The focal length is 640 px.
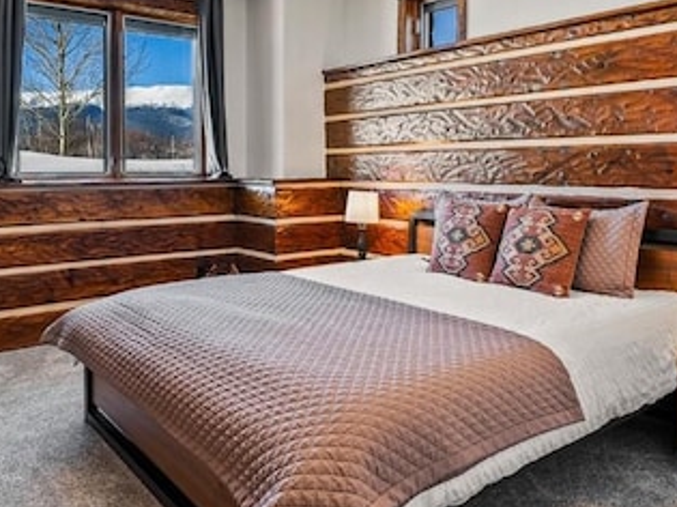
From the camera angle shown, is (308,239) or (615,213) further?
(308,239)

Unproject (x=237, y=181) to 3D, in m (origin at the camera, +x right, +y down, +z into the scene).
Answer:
(-0.85, -0.62, 5.46)

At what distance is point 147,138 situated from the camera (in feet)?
17.5

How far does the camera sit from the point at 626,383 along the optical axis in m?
2.48

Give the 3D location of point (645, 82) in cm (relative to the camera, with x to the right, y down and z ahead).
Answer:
(159, -88, 318)

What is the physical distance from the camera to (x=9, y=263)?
4433 millimetres

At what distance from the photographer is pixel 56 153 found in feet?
16.1

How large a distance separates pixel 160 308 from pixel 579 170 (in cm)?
235

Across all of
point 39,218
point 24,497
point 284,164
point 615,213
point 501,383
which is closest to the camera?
point 501,383

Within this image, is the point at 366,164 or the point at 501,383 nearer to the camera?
the point at 501,383

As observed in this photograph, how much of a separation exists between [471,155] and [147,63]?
9.38 feet

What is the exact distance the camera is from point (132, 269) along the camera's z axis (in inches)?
196

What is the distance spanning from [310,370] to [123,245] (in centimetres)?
330

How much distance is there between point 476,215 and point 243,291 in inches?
52.0

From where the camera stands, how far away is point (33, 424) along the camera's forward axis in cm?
319

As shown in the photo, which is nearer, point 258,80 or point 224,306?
point 224,306

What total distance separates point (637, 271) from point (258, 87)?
3546 mm

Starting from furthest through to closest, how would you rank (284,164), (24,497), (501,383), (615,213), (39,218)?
(284,164)
(39,218)
(615,213)
(24,497)
(501,383)

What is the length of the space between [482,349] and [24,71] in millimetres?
4089

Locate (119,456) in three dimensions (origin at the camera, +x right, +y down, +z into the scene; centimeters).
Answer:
(-90, 82, 280)

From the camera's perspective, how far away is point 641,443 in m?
2.90

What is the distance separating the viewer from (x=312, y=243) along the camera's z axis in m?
5.32

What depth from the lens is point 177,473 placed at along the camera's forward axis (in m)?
2.33
